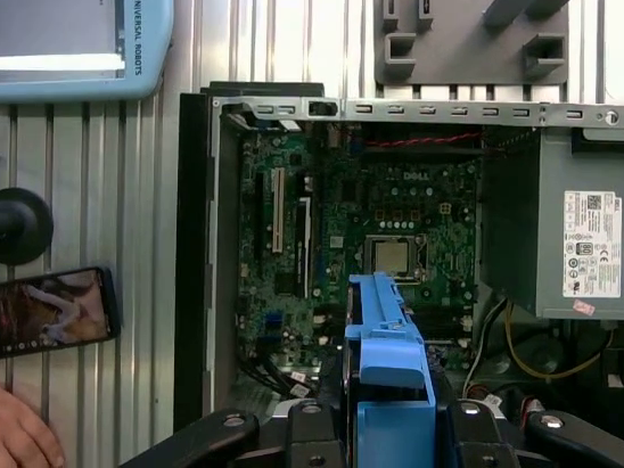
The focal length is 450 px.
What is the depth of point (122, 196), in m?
0.486
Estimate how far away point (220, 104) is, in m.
0.317
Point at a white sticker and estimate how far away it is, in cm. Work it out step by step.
Pixel: (593, 212)
Opposite edges: (591, 296), (593, 191)
Span in the image = sqrt((593 - 591)^2 + (296 - 191)^2) = 105 px
True span: about 7.6 cm
Distance from the camera = focal length * true span / span in the image = 450 * 7.6 / 105 = 32.6 cm
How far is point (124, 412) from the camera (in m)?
0.484
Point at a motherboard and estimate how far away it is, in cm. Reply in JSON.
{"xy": [335, 211], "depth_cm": 46.7}
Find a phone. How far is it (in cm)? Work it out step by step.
Pixel: (54, 311)
Opposite edges: (44, 274), (56, 348)
Span in the image = sqrt((56 - 44)^2 + (348 - 274)^2) = 75 px
True span: about 8.0 cm
Distance from the camera = focal length * true span / span in the image = 450 * 8.0 / 75 = 48.0 cm
